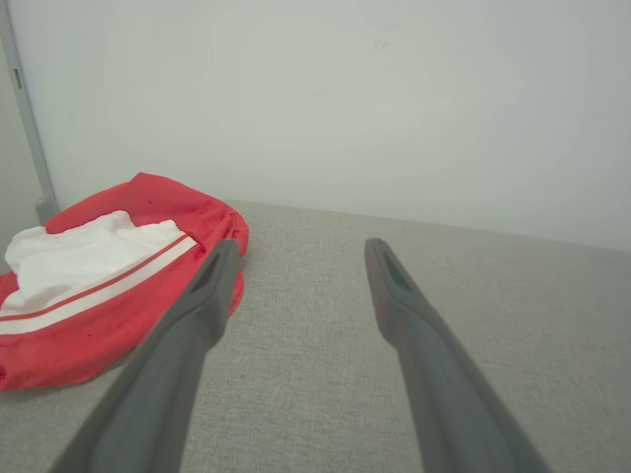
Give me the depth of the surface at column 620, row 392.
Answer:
246 mm.
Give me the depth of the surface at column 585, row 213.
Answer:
640 mm.
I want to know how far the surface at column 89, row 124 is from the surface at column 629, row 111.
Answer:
1050 mm.
